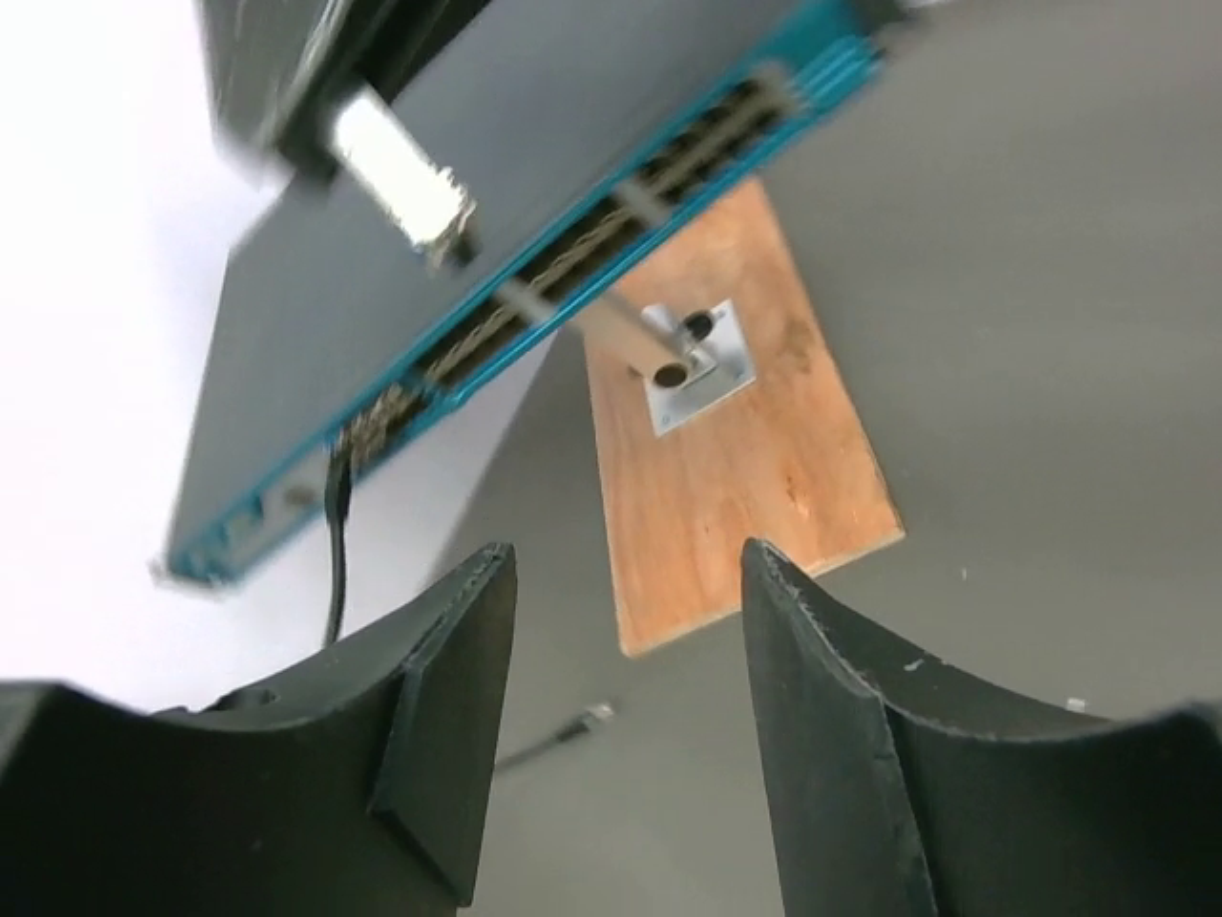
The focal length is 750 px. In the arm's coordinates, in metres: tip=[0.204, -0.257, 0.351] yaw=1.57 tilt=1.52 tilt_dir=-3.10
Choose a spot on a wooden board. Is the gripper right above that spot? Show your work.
Wooden board: pixel (774, 467)
Spot straight below the gripper: (1040, 821)
Gap right in the picture ≈ -0.104 m
Gap up in the picture ≈ 0.246 m
Picture right, in the arm's axes = (cos(yaw), sin(yaw)) = (cos(1.57), sin(1.57)) = (0.001, 1.000)
Picture up, in the arm's axes = (-sin(yaw), cos(yaw)) = (-1.000, 0.001)
Move = gap right × picture right + gap up × picture up = -0.104 × (0.001, 1.000) + 0.246 × (-1.000, 0.001) = (-0.246, -0.104) m
Target = tip + move = (0.204, -0.257) + (-0.246, -0.104) = (-0.042, -0.361) m
Length of the move = √((-0.246)² + (-0.104)²) = 0.267 m
Lined up (within 0.02 m)? 0.267 ≥ 0.02, so no
